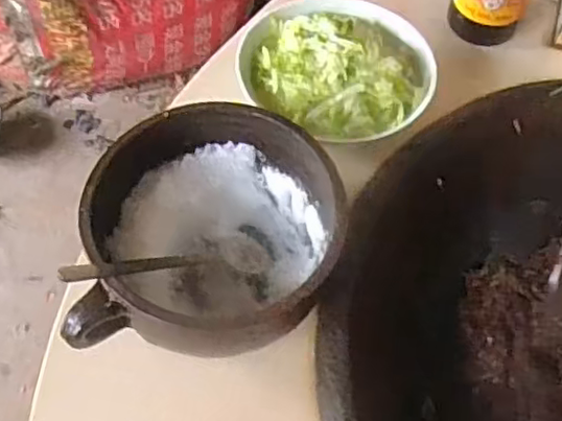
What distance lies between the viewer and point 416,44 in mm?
544

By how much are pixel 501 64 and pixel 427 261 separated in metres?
0.204

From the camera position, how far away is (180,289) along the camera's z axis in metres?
0.466

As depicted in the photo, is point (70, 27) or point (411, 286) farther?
point (70, 27)

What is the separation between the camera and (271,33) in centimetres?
54.9

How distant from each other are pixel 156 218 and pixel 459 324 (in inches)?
10.14

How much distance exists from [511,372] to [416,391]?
0.255 feet

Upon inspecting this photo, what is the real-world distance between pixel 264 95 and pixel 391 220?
139 millimetres

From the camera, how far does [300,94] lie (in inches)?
19.76

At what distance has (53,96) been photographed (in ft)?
5.090

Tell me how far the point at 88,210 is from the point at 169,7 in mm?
1103

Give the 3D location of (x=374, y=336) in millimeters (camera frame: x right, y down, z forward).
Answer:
(70, 95, 516)

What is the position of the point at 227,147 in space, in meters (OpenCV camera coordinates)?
(-0.039, -0.046, 0.484)

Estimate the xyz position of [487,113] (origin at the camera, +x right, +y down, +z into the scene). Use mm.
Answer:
(171, -81, 570)

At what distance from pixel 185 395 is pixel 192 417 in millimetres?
15

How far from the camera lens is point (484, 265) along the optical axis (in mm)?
583

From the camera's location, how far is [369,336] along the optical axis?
514 mm

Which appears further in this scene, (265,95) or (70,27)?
(70,27)

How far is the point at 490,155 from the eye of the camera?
57.8 centimetres

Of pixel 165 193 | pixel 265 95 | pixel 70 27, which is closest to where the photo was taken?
pixel 165 193

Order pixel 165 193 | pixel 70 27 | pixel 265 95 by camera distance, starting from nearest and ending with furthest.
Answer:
1. pixel 165 193
2. pixel 265 95
3. pixel 70 27

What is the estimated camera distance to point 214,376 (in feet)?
1.457

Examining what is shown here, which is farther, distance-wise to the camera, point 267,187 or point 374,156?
point 374,156
